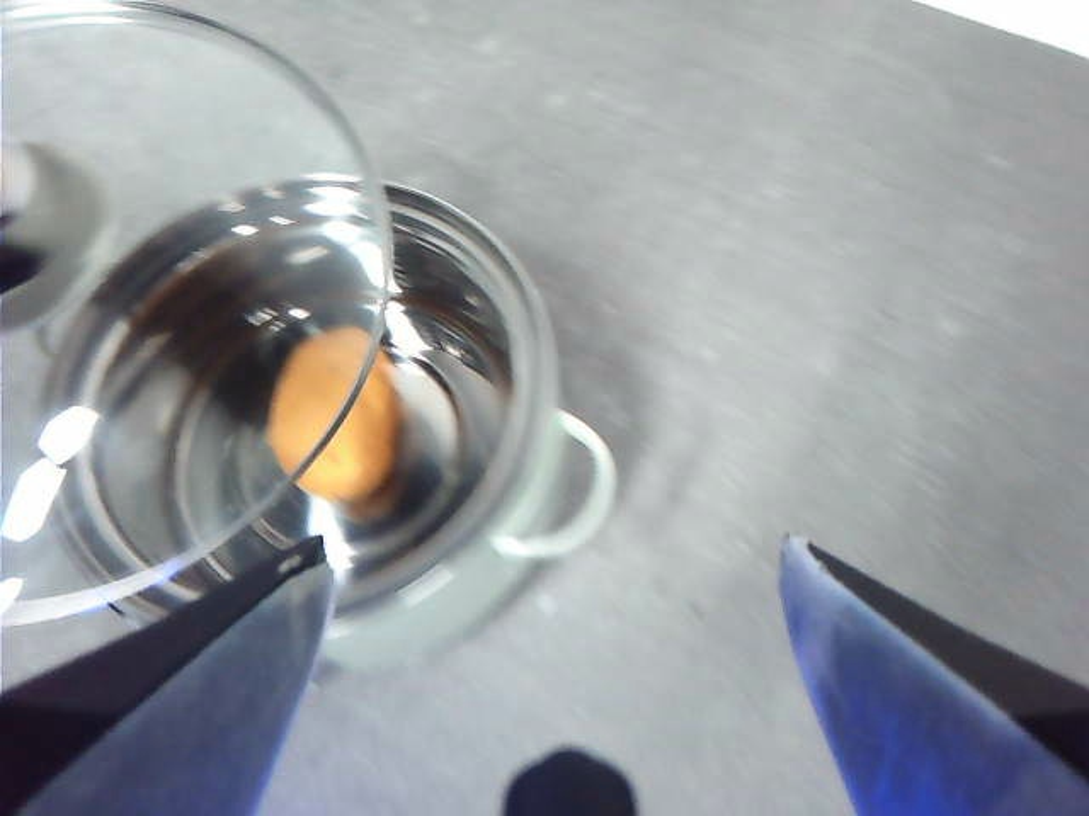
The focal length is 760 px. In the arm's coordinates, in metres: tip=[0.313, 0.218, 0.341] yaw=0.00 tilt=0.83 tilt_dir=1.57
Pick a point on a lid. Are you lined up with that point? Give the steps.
Lid: pixel (194, 221)
Spot straight below the gripper: (551, 712)
Offset right in the image ≈ -0.187 m
Offset up in the image ≈ 0.223 m
Image right, in the arm's axes = (cos(yaw), sin(yaw)) = (cos(0.00), sin(0.00)) = (1.000, 0.000)
Image up, in the arm's axes = (-sin(yaw), cos(yaw)) = (0.000, 1.000)
Move = offset right · image right + offset up · image up = -0.187 · (1.000, 0.000) + 0.223 · (0.000, 1.000) = (-0.187, 0.223) m
Target = tip + move = (0.313, 0.218) + (-0.187, 0.223) = (0.126, 0.441) m
Length of the move = √((-0.187)² + 0.223²) = 0.291 m
Lined up (within 0.02 m)? 0.291 ≥ 0.02, so no
